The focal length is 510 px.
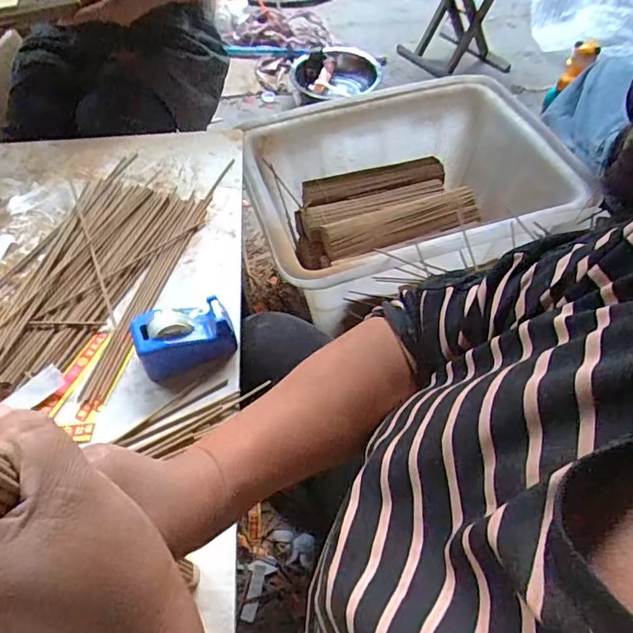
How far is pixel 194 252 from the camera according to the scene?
0.642m

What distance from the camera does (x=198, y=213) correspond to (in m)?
0.674

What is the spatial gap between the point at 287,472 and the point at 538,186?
2.832ft

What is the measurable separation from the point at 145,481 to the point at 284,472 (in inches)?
3.37

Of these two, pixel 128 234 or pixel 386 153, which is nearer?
pixel 128 234

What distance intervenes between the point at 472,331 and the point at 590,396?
10.7cm

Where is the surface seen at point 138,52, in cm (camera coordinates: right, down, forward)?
(-31.1, -46.2, 89.1)

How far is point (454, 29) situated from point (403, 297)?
1.578 meters

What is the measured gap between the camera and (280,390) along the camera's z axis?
0.328 m

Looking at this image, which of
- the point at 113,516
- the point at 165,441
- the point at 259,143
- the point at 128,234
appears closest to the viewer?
the point at 113,516

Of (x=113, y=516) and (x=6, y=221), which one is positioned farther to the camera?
(x=6, y=221)

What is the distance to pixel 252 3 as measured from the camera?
1.840 meters

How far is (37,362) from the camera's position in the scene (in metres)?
0.538

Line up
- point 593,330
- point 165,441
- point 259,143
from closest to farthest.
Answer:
point 593,330 → point 165,441 → point 259,143

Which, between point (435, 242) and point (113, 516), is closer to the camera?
point (113, 516)

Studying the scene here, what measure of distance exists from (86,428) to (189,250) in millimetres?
248

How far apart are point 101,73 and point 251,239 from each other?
466mm

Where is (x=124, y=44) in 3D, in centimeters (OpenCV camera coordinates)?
(-32.9, -46.7, 87.6)

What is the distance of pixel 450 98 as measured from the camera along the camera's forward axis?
1063 mm

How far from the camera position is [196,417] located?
0.508 metres

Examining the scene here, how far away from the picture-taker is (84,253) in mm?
615

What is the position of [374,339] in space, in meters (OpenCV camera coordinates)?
(0.039, 0.016, 0.347)

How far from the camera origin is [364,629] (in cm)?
22.5
